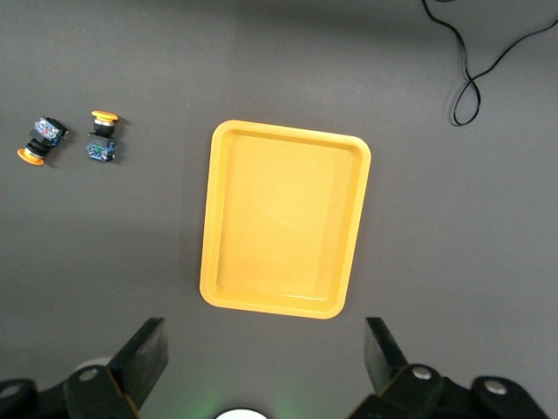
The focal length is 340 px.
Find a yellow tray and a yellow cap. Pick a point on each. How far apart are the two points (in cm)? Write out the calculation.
Yellow tray: at (285, 187), depth: about 59.8 cm
Yellow cap: at (101, 115), depth: about 54.4 cm
Gap in the image plane: about 32.0 cm
Depth gap = 59.8 - 54.4 = 5.4 cm
Straight-line distance = sqrt(gap in the image plane^2 + depth gap^2) = sqrt(32.0^2 + 5.4^2) = 32.5 cm
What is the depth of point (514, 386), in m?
0.095
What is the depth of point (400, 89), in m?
0.565
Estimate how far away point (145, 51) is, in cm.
55.3
